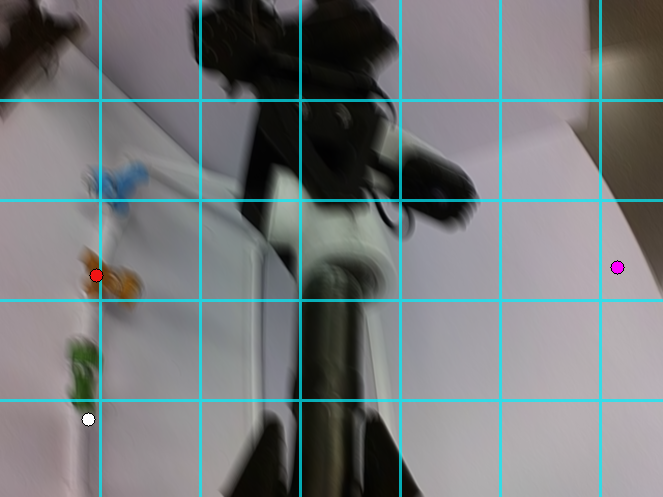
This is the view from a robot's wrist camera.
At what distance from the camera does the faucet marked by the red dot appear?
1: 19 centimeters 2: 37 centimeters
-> 2
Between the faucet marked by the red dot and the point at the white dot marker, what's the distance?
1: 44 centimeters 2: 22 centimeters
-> 2
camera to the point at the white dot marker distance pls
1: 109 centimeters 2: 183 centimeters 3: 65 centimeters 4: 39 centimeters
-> 4
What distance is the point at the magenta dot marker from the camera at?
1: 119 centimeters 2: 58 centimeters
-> 2
